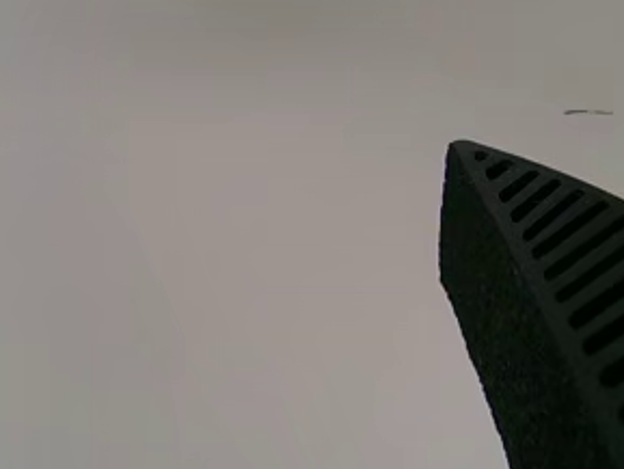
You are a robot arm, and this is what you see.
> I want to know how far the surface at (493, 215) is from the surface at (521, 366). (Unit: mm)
19 millimetres
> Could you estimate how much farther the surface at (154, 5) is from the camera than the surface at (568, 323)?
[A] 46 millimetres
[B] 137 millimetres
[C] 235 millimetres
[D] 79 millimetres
[C]
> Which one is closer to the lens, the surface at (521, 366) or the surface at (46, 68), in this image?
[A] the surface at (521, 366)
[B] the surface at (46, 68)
[A]
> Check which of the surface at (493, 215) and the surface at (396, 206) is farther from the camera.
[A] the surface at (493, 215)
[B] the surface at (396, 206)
[B]
